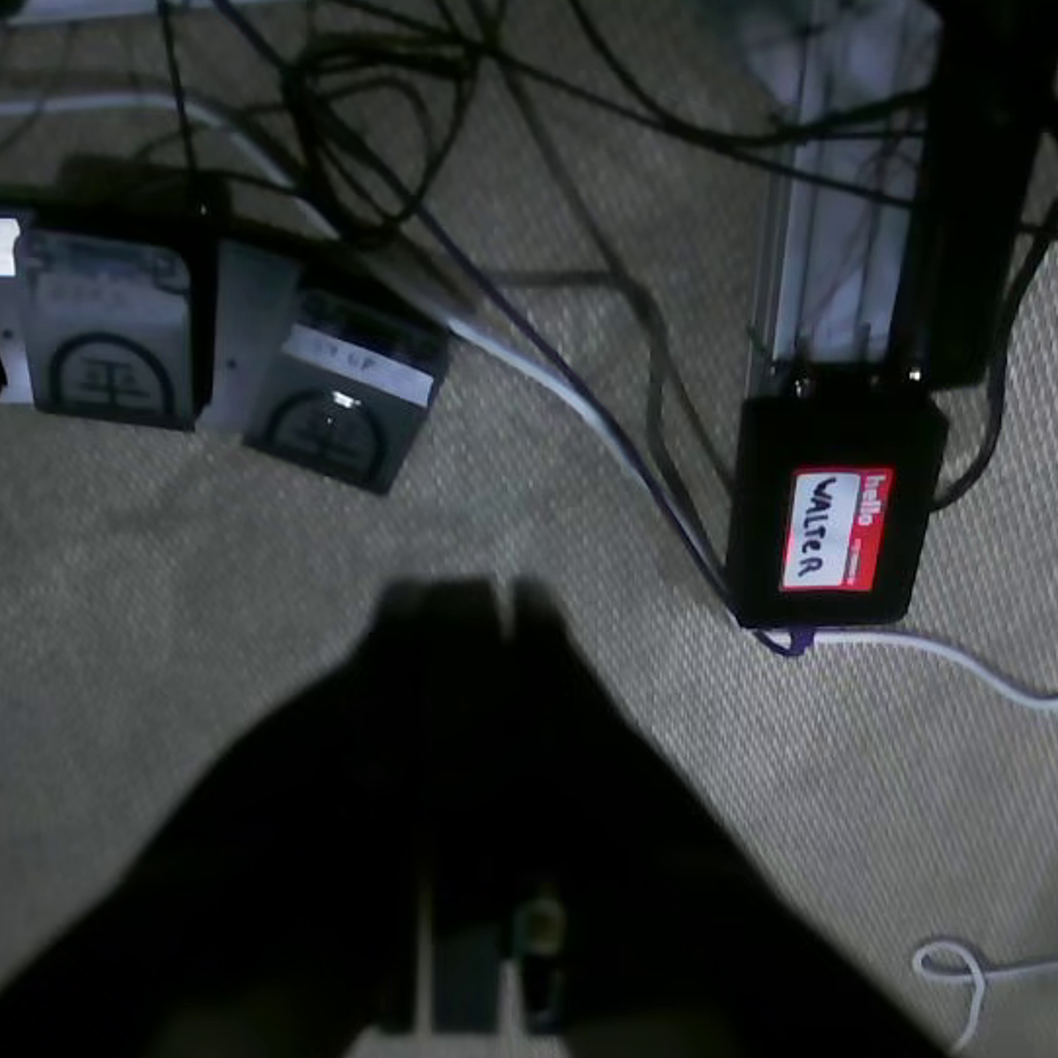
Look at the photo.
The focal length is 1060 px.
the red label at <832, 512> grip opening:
5.4 centimetres
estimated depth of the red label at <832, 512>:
59.2 centimetres
